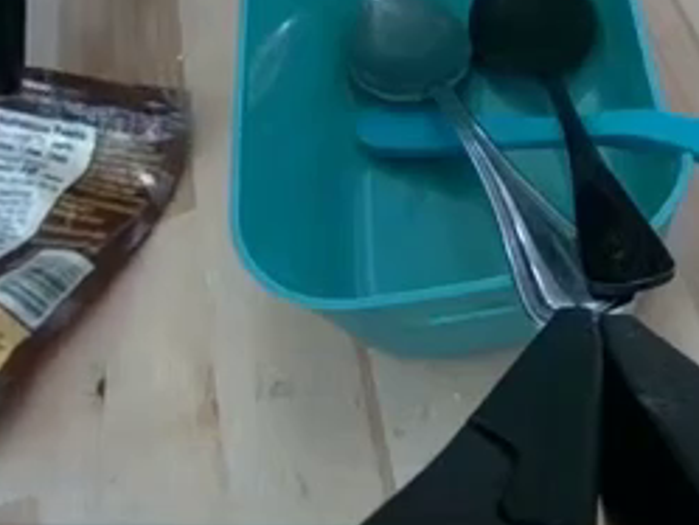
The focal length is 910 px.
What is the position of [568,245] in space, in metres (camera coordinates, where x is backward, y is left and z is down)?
(-0.178, -0.044, -0.003)

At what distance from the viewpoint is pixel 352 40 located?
286mm

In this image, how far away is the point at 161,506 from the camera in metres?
0.256

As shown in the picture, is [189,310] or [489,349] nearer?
[489,349]

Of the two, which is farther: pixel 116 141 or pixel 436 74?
pixel 116 141

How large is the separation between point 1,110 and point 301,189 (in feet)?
0.440

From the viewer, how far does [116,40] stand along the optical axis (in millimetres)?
344

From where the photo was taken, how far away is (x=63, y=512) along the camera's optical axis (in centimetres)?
26.5

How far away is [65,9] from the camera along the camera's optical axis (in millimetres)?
361

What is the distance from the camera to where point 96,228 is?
293 millimetres

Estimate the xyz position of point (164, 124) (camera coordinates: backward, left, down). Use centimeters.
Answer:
(-31.2, 5.9, -4.6)

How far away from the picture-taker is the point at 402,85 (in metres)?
0.272

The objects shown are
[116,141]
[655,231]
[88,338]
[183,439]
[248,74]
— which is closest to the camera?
[655,231]

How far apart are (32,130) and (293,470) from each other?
0.488 ft

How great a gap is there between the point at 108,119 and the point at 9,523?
0.126 metres

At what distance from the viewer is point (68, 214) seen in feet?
0.976

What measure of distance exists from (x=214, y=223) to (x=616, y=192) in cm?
14.4

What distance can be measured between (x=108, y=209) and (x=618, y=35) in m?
0.163

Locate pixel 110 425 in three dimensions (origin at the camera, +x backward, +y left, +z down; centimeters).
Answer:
(-27.3, 6.4, 4.4)

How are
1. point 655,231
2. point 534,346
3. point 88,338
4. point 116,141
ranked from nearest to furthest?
point 534,346, point 655,231, point 88,338, point 116,141

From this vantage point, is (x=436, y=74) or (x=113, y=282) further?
(x=113, y=282)

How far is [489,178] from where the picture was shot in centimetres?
20.4

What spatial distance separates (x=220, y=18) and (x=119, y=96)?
0.152ft
